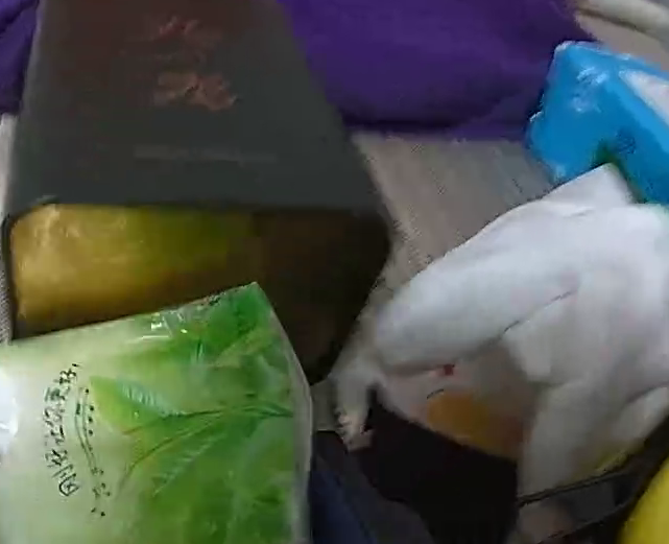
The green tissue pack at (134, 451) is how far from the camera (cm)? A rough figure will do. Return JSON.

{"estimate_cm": 10}

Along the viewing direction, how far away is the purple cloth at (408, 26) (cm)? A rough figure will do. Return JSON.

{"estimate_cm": 35}

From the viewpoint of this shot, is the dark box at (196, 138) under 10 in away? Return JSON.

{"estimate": true}

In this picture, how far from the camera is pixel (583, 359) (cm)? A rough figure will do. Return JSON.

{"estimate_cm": 13}

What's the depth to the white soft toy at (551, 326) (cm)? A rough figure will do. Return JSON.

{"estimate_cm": 13}

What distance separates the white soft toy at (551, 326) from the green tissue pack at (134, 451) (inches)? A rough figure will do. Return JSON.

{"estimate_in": 3}

